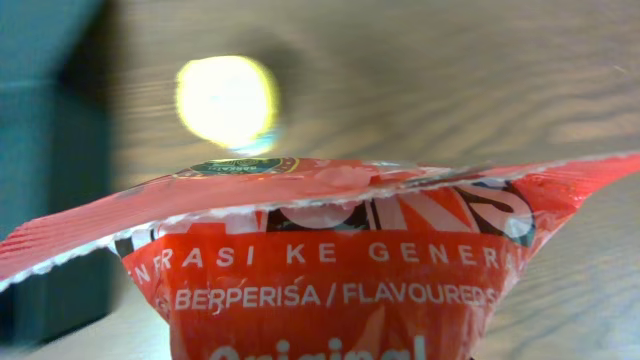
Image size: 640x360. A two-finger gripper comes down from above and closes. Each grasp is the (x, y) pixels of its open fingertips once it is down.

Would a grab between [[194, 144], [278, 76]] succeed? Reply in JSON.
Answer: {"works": true}

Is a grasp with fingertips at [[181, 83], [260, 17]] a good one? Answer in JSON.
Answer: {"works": false, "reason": "slips"}

